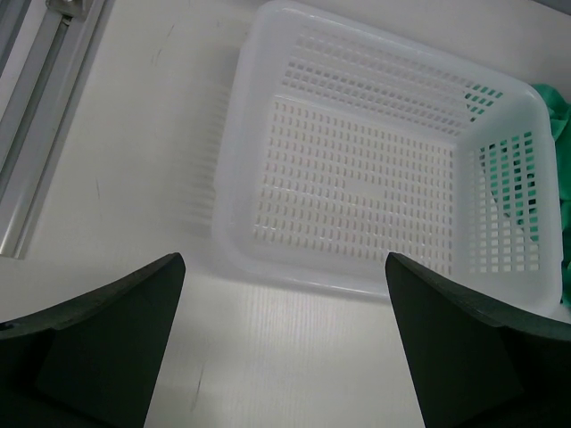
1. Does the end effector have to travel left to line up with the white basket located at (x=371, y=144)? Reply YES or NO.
NO
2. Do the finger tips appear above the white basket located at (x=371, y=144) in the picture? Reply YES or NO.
NO
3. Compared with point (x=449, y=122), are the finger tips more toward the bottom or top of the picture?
bottom
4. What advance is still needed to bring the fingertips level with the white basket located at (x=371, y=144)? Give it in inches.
10.6
